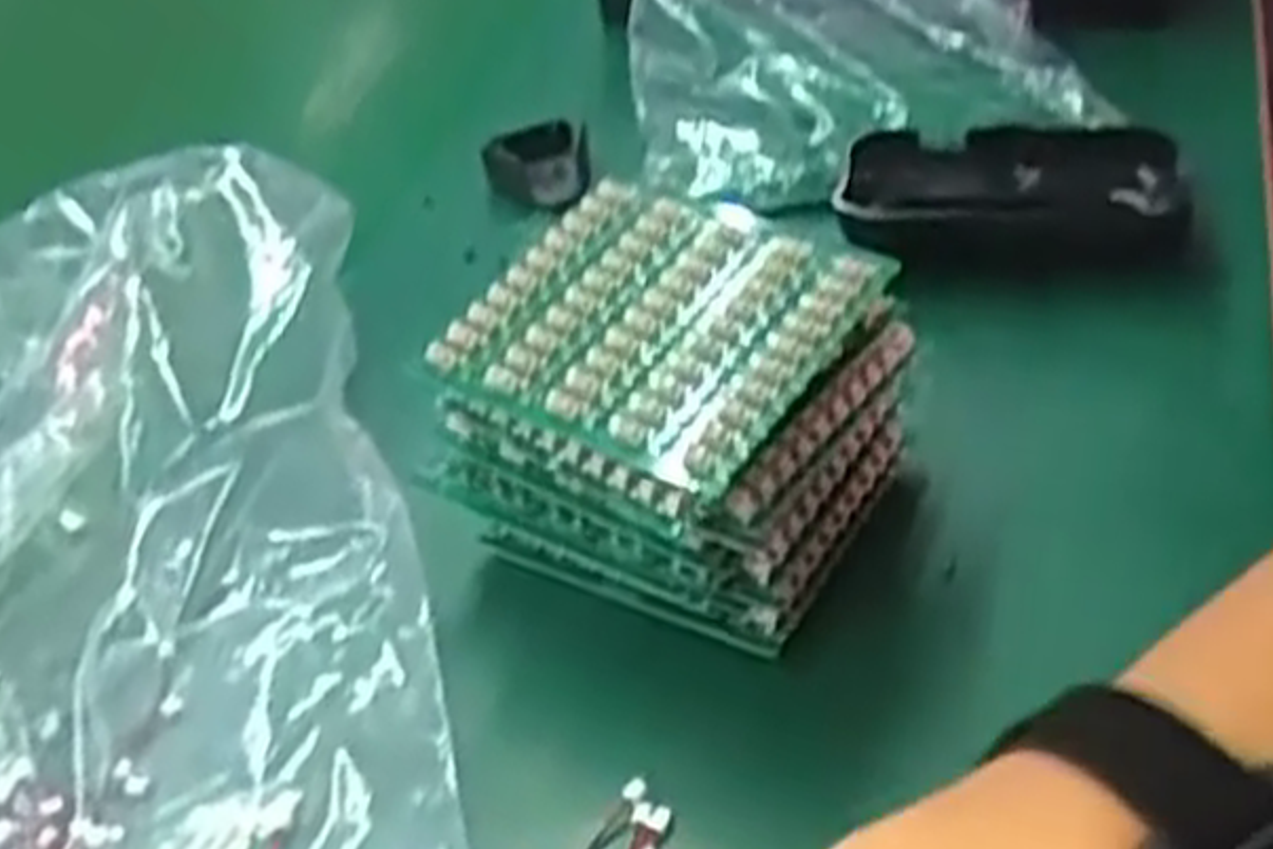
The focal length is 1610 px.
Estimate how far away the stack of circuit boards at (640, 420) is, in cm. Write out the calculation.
Opposite edges: (445, 327), (886, 493)
Real span ≈ 11.8 cm
Span in pixels = √((886 − 445)² + (493 − 327)²) = 471 px
Distance from the camera = focal length × real span / span in pixels = 1610 × 11.8 / 471 = 40.3 cm
